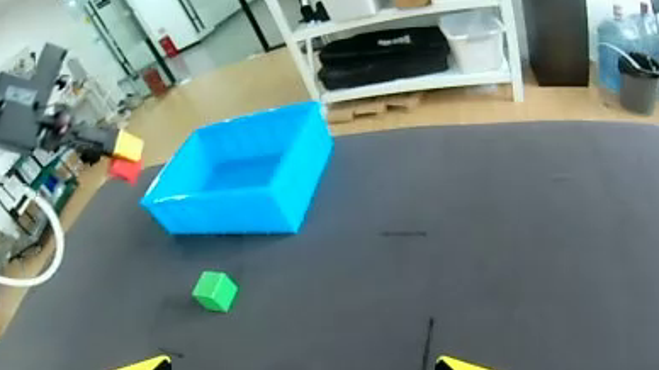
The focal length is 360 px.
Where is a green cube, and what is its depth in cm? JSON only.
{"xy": [213, 289], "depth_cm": 35.6}
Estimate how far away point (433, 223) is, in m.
0.34
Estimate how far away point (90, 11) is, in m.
3.25
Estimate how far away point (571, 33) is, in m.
1.20
